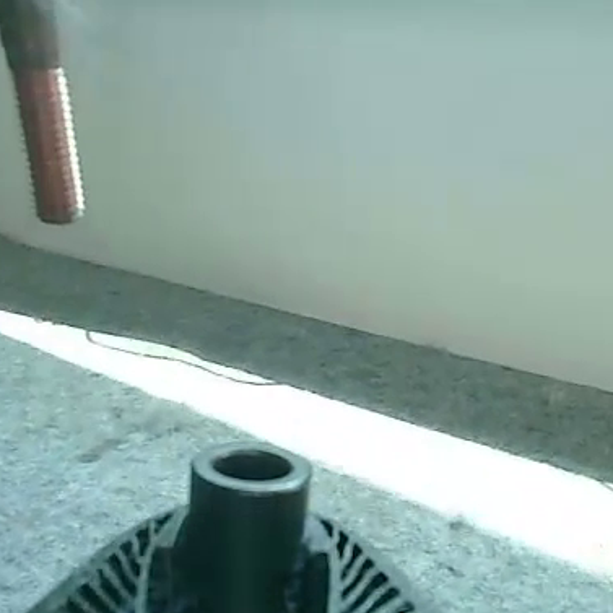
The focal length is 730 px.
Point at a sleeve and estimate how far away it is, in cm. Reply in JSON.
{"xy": [251, 517], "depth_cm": 10.9}
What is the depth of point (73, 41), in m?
0.567
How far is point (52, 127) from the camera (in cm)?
12.8
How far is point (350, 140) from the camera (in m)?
0.483
